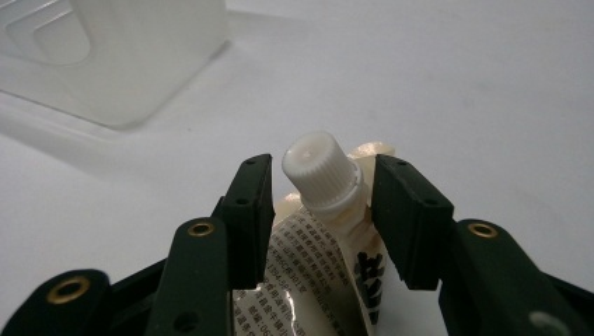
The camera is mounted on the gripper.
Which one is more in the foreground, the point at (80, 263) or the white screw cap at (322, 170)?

white screw cap at (322, 170)

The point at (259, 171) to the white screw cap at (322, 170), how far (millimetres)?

18

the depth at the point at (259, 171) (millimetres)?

89

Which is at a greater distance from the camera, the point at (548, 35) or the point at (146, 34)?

point at (548, 35)

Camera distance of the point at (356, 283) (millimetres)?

89

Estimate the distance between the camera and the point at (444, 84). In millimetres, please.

192

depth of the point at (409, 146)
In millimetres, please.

163

